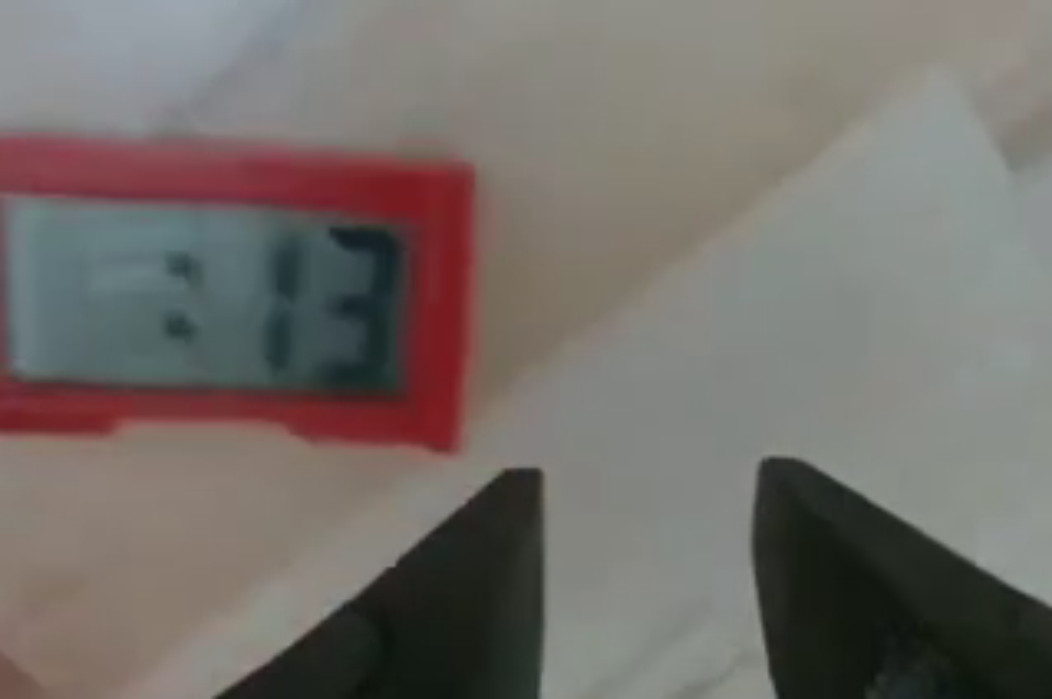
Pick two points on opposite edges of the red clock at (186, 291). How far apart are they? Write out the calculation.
Actual size: about 3.4 cm
Opposite edges: (183, 416), (190, 140)
Size in pixels = sqrt((190 - 183)^2 + (416 - 140)^2) = 276 px
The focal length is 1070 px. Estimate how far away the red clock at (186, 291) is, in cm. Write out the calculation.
Depth = focal length * actual size / size in pixels = 1070 * 3.4 / 276 = 13.2 cm
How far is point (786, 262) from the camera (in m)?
0.146
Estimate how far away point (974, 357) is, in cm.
15.3
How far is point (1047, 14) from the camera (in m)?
0.142
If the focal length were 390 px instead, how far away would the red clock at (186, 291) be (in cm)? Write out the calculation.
Depth = focal length * actual size / size in pixels = 390 * 3.4 / 276 = 4.8 cm
